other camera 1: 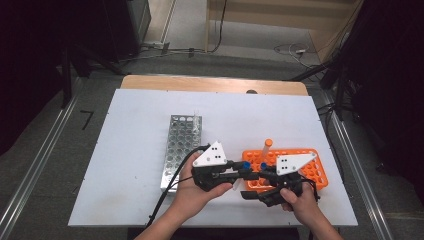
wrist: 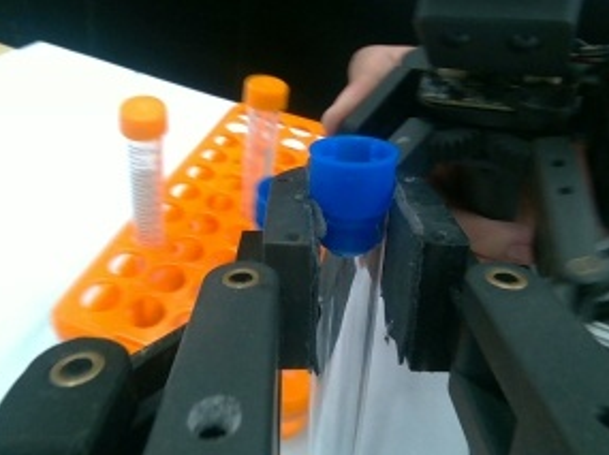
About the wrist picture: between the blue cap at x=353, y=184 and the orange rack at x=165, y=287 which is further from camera The orange rack is further.
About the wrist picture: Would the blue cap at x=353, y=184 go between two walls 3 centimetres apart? Yes.
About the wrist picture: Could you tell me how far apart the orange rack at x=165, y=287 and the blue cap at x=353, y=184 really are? It comes to 17.0 centimetres.
